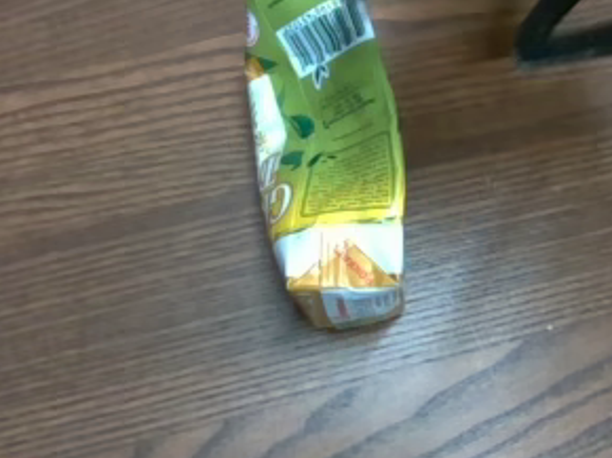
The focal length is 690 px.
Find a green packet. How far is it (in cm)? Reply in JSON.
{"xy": [321, 100], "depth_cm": 23.9}
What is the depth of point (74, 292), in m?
0.270
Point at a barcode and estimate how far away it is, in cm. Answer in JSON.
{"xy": [332, 28], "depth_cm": 23.9}
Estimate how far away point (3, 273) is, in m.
0.271
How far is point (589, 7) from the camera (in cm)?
31.9
